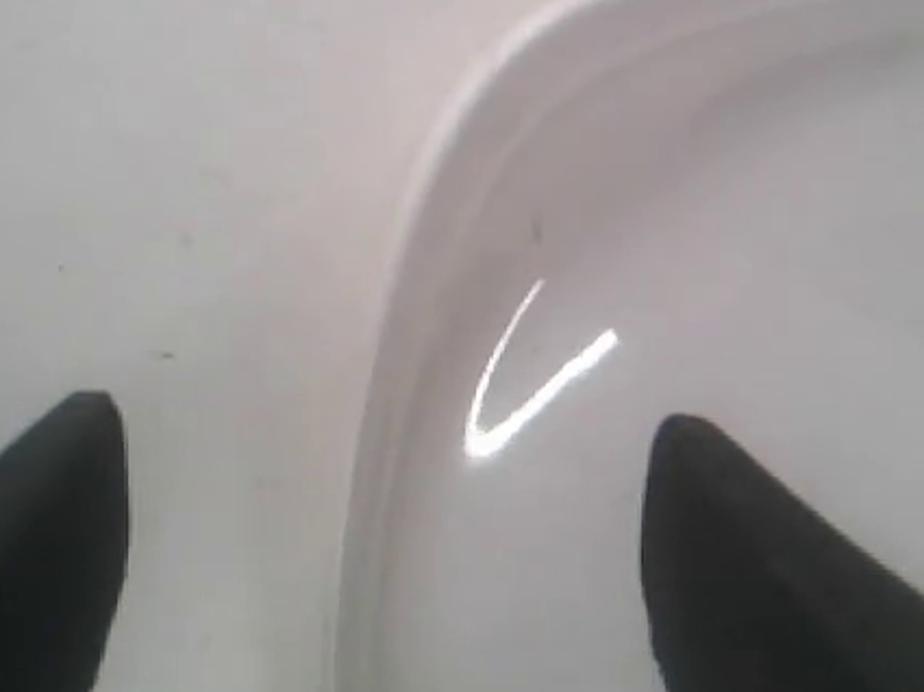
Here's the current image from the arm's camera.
- the large white plate at <757, 262> offset from gripper (L/R): right by 2.9in
- gripper advance to level with the large white plate at <757, 262>: 4.1in
